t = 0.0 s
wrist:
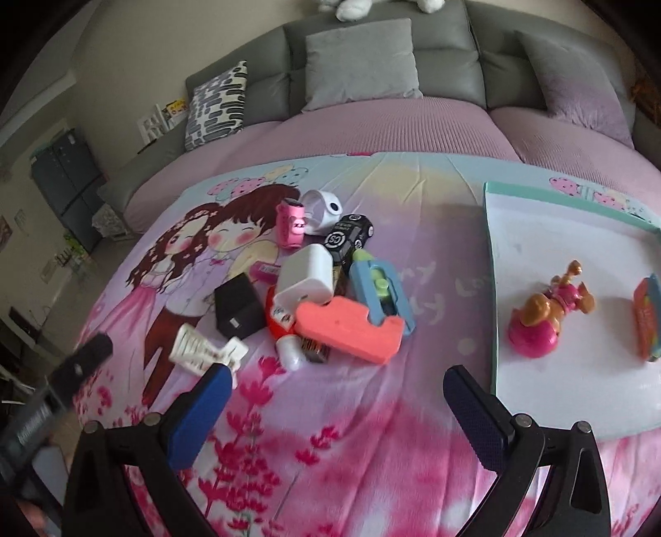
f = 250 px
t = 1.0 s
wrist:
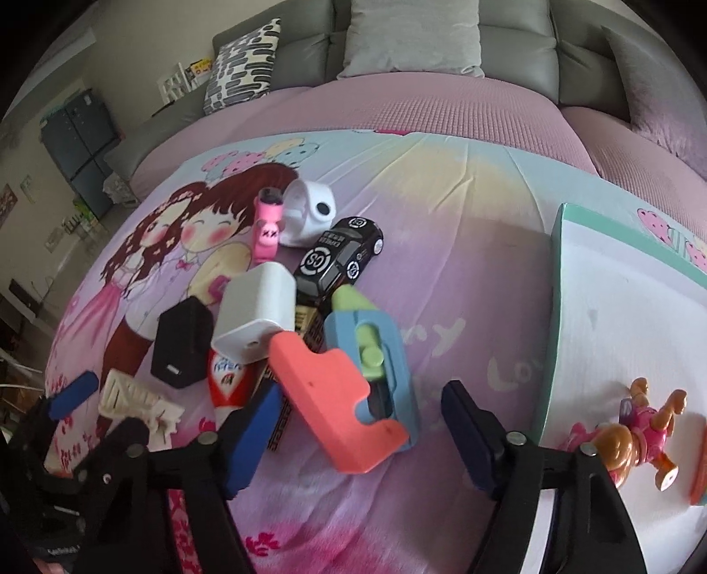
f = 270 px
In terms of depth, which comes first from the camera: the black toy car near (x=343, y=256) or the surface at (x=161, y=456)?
the surface at (x=161, y=456)

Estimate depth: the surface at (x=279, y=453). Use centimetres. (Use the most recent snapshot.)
12.2 cm

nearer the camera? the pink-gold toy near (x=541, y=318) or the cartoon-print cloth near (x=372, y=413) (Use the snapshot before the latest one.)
the pink-gold toy

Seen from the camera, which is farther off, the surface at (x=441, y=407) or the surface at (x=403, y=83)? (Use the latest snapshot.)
the surface at (x=403, y=83)

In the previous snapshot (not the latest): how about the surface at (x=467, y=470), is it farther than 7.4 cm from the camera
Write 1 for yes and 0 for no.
1

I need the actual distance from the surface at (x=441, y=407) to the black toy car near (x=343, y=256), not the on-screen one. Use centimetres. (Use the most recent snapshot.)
9.7 cm

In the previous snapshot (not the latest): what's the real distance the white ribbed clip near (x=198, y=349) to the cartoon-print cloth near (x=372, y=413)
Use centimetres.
12.9 cm

